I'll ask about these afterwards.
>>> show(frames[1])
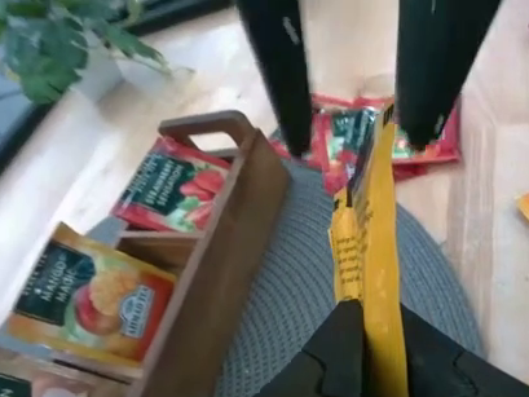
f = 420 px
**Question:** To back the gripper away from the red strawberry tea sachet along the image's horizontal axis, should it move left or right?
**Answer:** right

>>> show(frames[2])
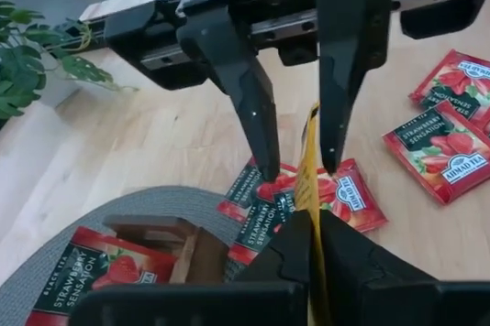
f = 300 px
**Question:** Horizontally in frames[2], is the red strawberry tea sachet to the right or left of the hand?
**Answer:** right

